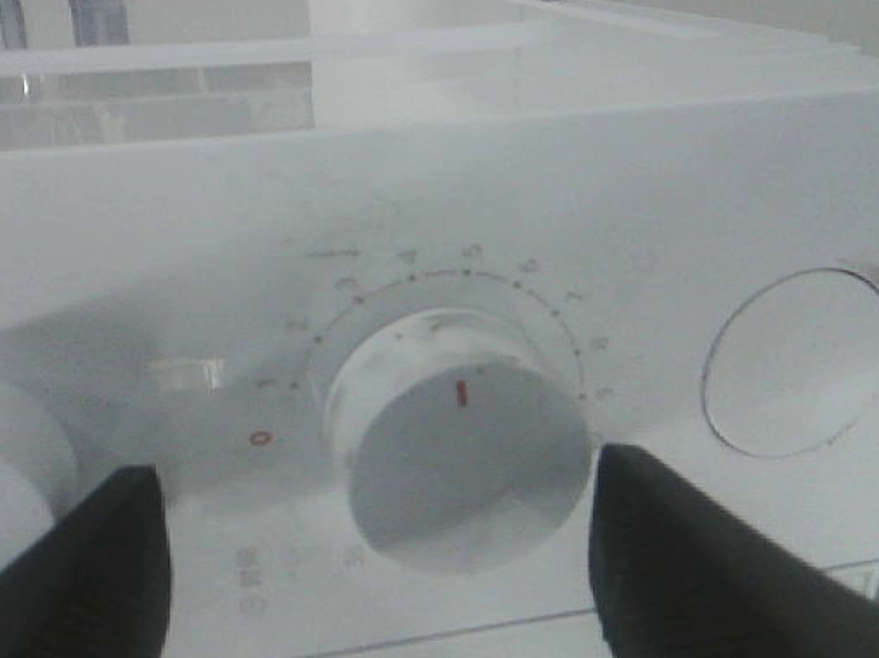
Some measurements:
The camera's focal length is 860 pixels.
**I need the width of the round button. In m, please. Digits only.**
0.035

